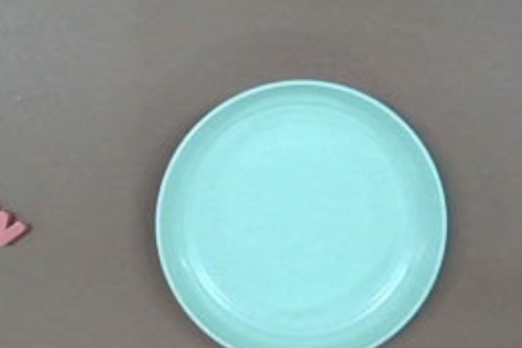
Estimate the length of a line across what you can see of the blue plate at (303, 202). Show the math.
Real size ≈ 19.7 cm
Opposite edges: (157, 224), (445, 224)
Size in pixels = 445 − 157 = 288 px
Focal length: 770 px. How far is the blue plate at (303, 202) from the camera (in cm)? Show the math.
Distance from the camera = focal length × real size / size in pixels = 770 × 19.7 / 288 = 52.7 cm
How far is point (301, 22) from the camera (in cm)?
52.8
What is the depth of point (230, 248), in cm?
54.6
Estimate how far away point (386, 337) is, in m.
0.534
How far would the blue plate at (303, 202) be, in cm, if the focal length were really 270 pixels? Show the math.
Distance from the camera = focal length × real size / size in pixels = 270 × 19.7 / 288 = 18.5 cm
